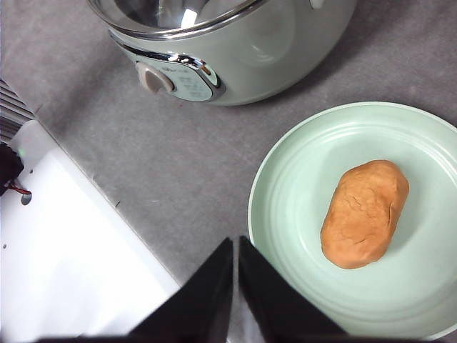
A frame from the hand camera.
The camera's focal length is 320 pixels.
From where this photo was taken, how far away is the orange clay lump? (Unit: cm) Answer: 24.0
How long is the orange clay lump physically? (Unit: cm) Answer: 8.9
